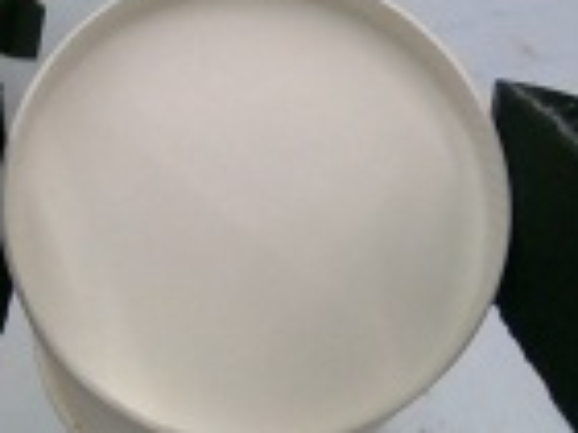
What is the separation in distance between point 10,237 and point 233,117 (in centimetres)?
2.8

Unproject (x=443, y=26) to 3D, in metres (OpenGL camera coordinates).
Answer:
(0.087, 0.110, -0.530)

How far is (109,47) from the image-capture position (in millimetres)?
102

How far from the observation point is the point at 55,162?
9.8 cm

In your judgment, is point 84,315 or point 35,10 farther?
point 35,10

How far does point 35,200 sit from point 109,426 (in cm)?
2.6

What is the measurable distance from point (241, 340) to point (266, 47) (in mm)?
34

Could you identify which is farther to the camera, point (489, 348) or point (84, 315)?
point (489, 348)

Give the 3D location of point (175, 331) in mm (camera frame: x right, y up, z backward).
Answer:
(-12, -12, -95)

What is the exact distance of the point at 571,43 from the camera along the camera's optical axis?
0.517 meters

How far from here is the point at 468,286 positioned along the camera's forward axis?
99mm

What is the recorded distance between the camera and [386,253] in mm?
100

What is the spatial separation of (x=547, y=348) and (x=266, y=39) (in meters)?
0.046

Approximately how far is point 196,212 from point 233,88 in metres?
0.015

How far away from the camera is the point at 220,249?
99 millimetres

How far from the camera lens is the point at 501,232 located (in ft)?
0.321

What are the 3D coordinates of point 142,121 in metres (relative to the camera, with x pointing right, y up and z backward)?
(-0.017, 0.011, -0.101)

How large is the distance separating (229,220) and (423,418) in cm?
21.8

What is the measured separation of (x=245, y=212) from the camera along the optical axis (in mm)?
100

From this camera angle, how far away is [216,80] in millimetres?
103
